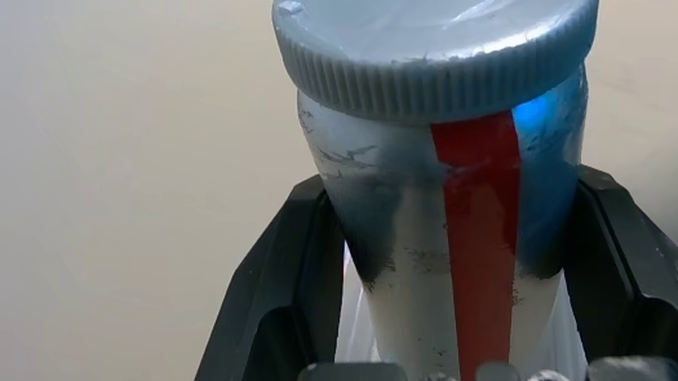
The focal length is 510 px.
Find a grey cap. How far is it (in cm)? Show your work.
Location: (439, 21)
Endpoints: (279, 43), (597, 0)
Apparent span = √((597 − 279)² + (43 − 0)²) = 321 px
Real span ≈ 5.4 cm
Distance from the camera = focal length × real span ÷ apparent span = 510 × 5.4 ÷ 321 = 8.6 cm
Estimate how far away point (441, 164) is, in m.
0.088
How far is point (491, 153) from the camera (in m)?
0.087
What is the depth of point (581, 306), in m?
0.114
